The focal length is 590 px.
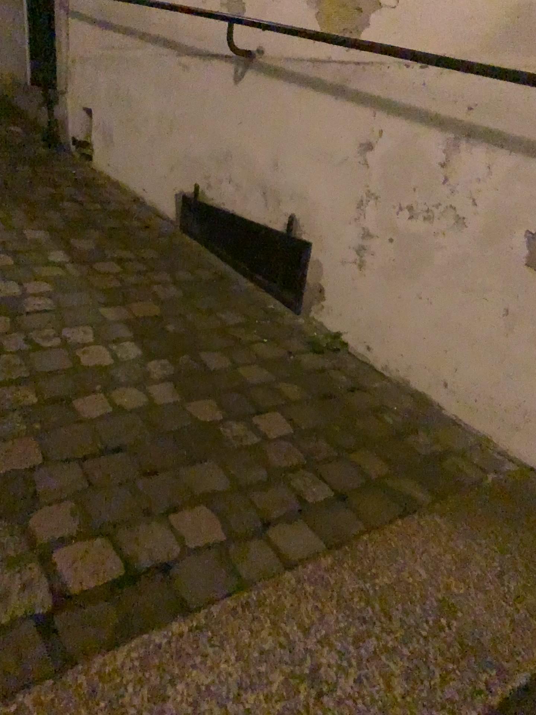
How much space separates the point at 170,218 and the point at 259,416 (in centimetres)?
139

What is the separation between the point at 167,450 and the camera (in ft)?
4.24

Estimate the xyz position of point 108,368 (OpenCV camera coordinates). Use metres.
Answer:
(-0.40, 0.05, 1.52)

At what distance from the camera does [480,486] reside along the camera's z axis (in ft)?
4.49

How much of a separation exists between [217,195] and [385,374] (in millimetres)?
1013

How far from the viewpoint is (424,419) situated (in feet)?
5.23

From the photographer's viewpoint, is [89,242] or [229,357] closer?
[229,357]

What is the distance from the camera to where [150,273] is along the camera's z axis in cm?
205

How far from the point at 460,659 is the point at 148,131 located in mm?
2353

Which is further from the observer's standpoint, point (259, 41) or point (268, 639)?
point (259, 41)

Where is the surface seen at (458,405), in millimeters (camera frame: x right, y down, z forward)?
(514, 149, 1598)

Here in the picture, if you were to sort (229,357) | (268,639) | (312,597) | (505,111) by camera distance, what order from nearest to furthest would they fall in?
(268,639) < (312,597) < (505,111) < (229,357)

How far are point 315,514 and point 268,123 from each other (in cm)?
135

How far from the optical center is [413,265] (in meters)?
1.63

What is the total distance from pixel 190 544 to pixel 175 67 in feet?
6.48

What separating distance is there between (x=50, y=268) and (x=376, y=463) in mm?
1238

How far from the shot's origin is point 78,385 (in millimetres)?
1432

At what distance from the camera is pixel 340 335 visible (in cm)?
189

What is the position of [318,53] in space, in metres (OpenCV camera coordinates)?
(0.15, -0.88, 1.77)

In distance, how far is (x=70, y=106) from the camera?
128 inches

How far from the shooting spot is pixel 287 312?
2.00 meters

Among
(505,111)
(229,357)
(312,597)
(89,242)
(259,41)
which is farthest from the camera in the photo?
(89,242)

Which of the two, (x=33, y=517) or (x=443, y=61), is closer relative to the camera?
(x=33, y=517)
